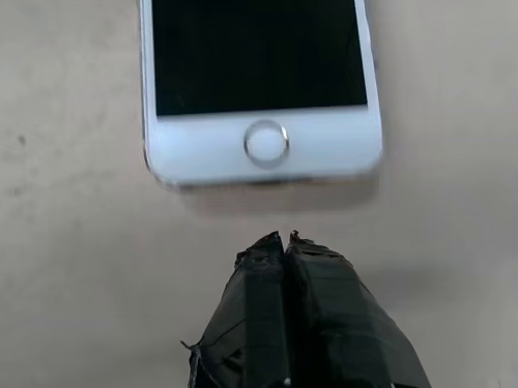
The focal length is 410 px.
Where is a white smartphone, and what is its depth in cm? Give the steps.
Location: (259, 83)
Opposite edges: (142, 81), (374, 74)
Size in pixels = √((374 − 142)² + (81 − 74)²) = 232 px
Actual size ≈ 5.9 cm
Distance = focal length × actual size / size in pixels = 410 × 5.9 / 232 = 10.4 cm
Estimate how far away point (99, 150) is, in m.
0.112
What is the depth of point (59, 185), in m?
0.111
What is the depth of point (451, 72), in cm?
11.5
